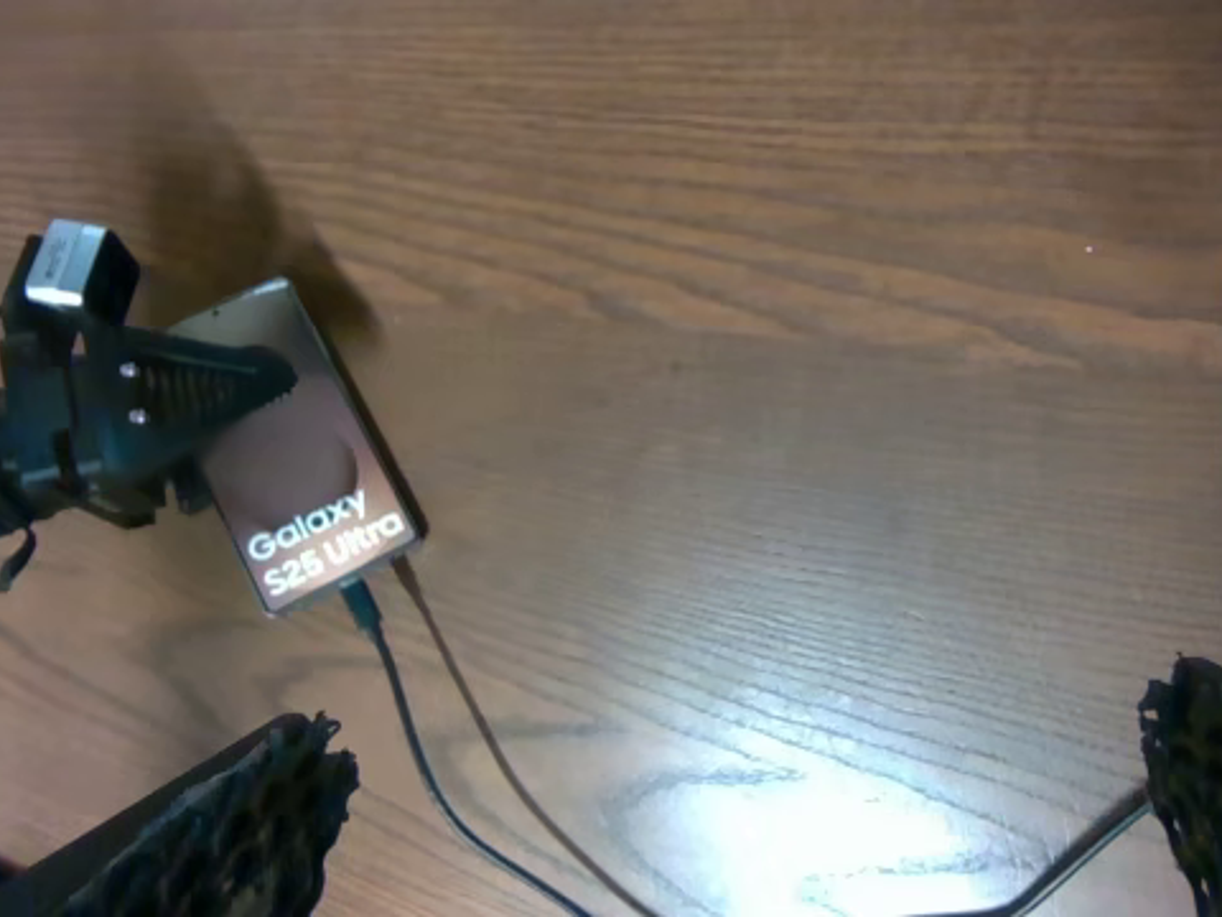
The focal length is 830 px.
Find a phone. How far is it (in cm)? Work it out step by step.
Position in the image: (309, 495)
Edges: (206, 480), (356, 410)
Apparent span = √((356 - 206)² + (480 - 410)²) = 166 px
Actual span ≈ 7.9 cm
Distance = focal length · actual span / apparent span = 830 · 7.9 / 166 = 39.5 cm
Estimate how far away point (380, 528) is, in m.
0.400
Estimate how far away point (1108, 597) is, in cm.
29.9
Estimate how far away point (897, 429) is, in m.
0.326
